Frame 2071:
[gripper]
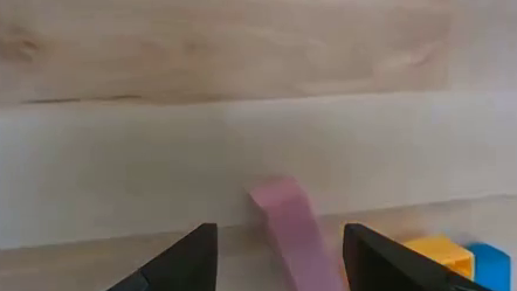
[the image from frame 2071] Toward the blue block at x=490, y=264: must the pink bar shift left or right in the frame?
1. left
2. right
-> 2.
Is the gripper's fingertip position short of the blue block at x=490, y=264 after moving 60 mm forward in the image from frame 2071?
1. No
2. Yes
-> 1.
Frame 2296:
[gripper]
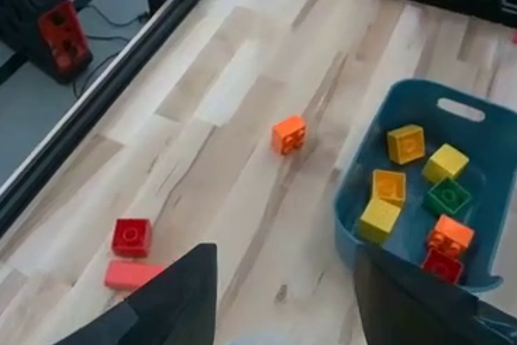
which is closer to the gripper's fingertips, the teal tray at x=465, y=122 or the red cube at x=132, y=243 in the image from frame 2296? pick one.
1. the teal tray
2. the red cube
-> 2.
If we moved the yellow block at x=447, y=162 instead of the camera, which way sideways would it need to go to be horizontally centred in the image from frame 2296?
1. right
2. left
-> 2.
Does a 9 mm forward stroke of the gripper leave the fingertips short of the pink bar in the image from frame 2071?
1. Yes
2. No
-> 1.
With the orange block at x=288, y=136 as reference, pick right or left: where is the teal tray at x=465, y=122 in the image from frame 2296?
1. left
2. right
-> 2.
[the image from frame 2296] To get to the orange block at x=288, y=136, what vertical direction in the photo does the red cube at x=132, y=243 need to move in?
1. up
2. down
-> 1.
